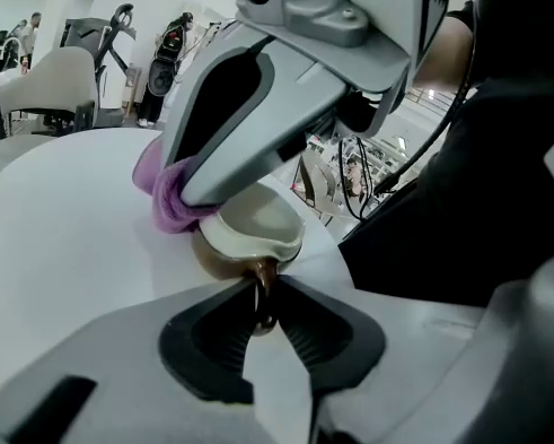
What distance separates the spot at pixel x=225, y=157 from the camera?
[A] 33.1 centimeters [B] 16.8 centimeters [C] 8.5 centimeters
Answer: C
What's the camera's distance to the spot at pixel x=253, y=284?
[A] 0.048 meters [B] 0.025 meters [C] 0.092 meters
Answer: C
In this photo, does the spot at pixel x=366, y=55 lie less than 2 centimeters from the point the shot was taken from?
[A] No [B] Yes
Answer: A
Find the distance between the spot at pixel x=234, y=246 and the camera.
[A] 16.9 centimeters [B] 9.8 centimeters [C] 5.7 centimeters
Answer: B
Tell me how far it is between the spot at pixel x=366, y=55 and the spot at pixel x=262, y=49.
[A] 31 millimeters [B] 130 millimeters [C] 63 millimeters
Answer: C
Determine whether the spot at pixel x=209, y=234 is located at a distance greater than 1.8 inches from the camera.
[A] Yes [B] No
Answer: A
